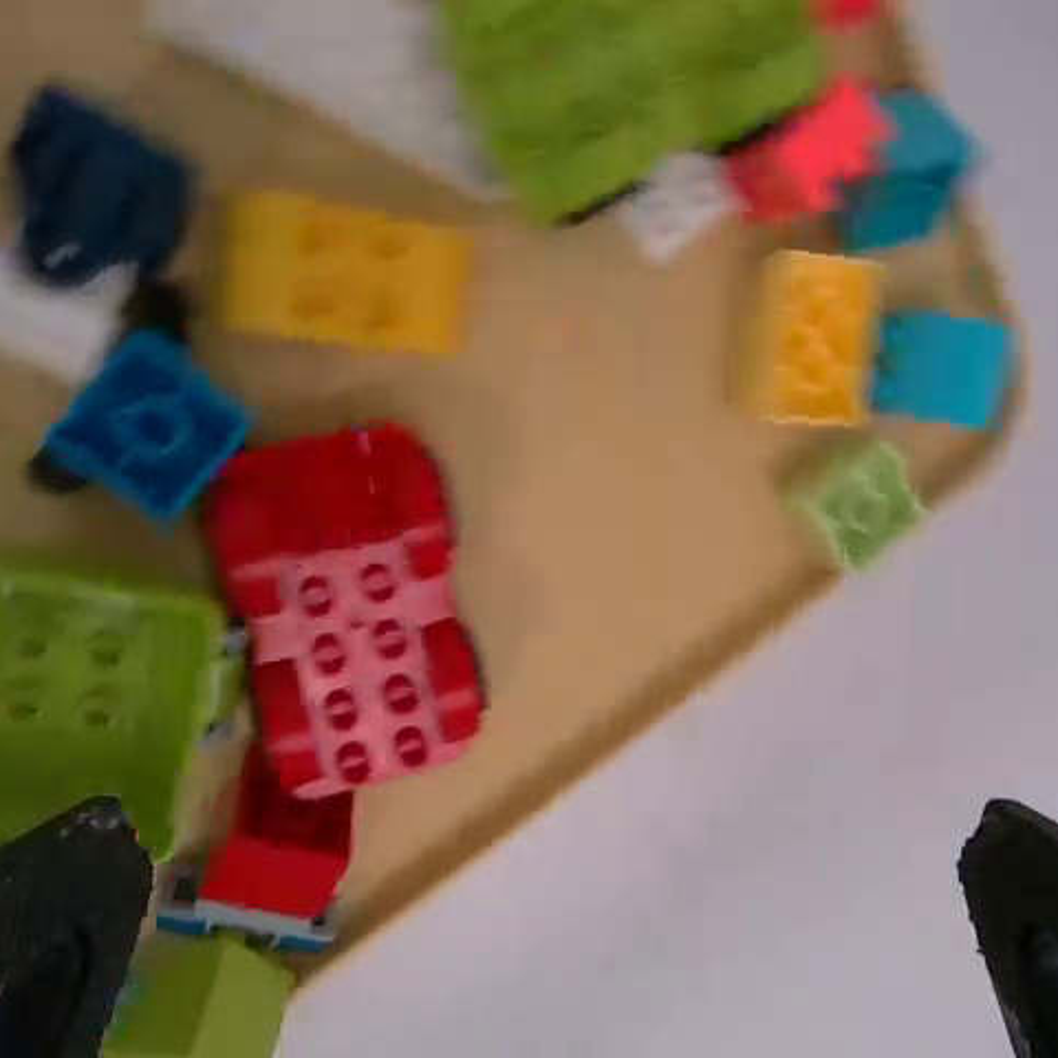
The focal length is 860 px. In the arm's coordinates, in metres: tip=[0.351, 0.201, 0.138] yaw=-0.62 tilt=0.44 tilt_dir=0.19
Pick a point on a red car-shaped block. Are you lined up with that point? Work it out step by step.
Red car-shaped block: pixel (355, 607)
Spot straight below the gripper: (388, 603)
Error right in the image ~ -0.007 m
Error up in the image ~ 0.000 m
Image right, in the arm's axes = (cos(yaw), sin(yaw)) = (cos(-0.62), sin(-0.62)) = (0.814, -0.581)
Image up, in the arm's axes = (-sin(yaw), cos(yaw)) = (0.581, 0.814)
Move = error right * image right + error up * image up = -0.007 * (0.814, -0.581) + 0.000 * (0.581, 0.814) = (-0.006, 0.004) m
Target = tip + move = (0.351, 0.201) + (-0.006, 0.004) = (0.345, 0.205) m
Distance to move = sqrt((-0.006)**2 + 0.004**2) = 0.007 m
Lined up (within 0.02 m)? 0.007 < 0.02, so yes
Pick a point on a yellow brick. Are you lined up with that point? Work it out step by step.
Yellow brick: pixel (344, 267)
Spot straight below the gripper: (388, 603)
Error right in the image ~ -0.007 m
Error up in the image ~ 0.084 m
Image right, in the arm's axes = (cos(yaw), sin(yaw)) = (cos(-0.62), sin(-0.62)) = (0.814, -0.581)
Image up, in the arm's axes = (-sin(yaw), cos(yaw)) = (0.581, 0.814)
Move = error right * image right + error up * image up = -0.007 * (0.814, -0.581) + 0.084 * (0.581, 0.814) = (0.043, 0.072) m
Target = tip + move = (0.351, 0.201) + (0.043, 0.072) = (0.394, 0.273) m
Distance to move = sqrt(0.043**2 + 0.072**2) = 0.084 m
Lined up (within 0.02 m)? 0.084 >= 0.02, so no
